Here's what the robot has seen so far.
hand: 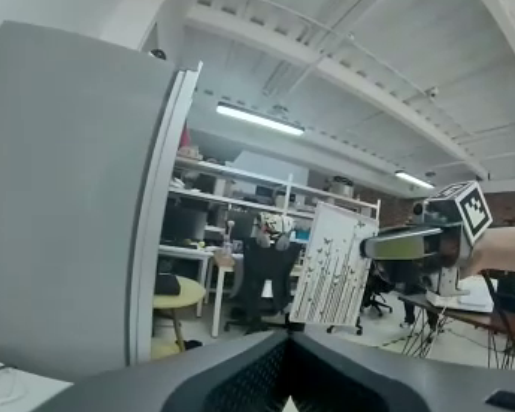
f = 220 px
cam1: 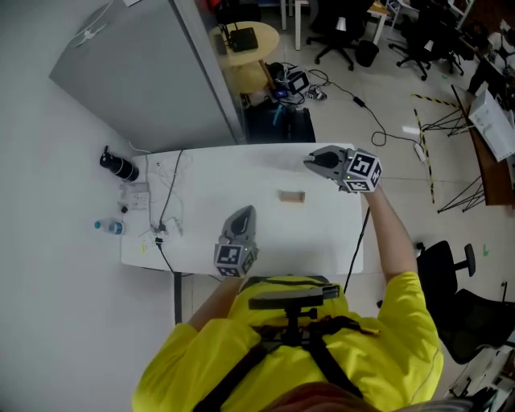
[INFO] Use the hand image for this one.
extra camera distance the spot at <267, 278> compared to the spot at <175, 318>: 2.4ft
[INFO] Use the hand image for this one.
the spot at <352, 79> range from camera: 6.7ft
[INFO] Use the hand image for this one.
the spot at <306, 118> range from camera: 11.2ft
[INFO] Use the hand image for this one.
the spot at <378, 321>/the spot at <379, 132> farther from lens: The spot at <379, 132>
